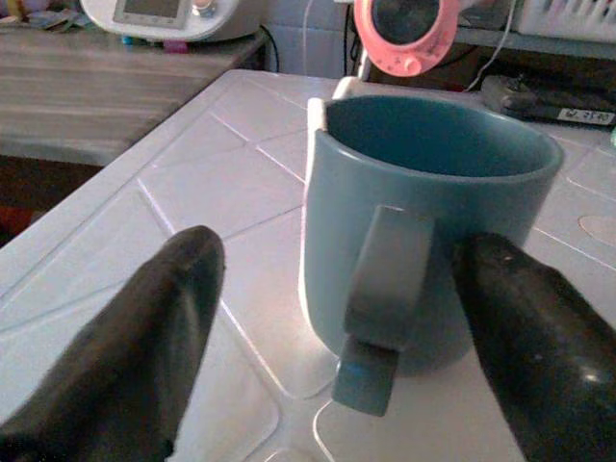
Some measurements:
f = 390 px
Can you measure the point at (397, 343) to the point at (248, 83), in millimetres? They're about 499 millimetres apart.
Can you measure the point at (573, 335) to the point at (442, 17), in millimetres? They're about 517 millimetres apart.
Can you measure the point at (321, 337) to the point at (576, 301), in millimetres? They're about 91 millimetres apart.
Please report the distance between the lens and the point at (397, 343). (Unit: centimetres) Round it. It's roughly 8 centimetres from the lens.
